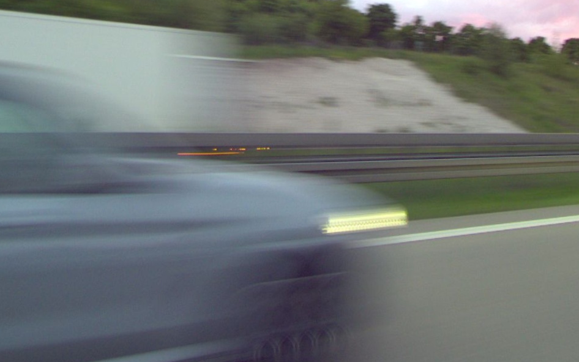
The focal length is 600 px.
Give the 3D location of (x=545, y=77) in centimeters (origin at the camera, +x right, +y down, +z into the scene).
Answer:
(3133, -1235, 7518)

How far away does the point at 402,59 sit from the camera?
6622 cm

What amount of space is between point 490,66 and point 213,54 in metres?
59.2

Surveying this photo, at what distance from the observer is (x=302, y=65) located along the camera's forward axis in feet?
184

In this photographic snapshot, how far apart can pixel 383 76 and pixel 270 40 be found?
45.0 ft

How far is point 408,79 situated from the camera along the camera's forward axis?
60.7m

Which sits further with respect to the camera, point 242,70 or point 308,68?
point 308,68

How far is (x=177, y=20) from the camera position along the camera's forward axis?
46.1m

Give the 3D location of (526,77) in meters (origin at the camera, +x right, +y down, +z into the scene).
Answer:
(27.65, -11.79, 71.51)

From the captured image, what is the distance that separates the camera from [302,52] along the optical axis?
193 feet

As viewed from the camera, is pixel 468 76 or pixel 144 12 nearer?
pixel 144 12

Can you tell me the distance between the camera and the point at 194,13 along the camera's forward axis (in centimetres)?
4844

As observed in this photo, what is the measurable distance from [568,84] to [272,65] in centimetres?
6279

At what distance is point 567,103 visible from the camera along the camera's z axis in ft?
200

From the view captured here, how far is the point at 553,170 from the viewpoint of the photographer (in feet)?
38.0

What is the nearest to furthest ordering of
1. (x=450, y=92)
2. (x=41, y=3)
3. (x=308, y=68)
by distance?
(x=41, y=3)
(x=308, y=68)
(x=450, y=92)

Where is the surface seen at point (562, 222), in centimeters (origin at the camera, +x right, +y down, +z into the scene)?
(395, 54, 913)

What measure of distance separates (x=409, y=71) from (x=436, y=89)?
4582mm

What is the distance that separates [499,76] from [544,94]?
5003mm

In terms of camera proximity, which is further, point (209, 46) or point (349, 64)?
point (349, 64)

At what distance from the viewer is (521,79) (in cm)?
6898

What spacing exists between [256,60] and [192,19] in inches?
1178

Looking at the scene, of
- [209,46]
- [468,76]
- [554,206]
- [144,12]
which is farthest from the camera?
[468,76]
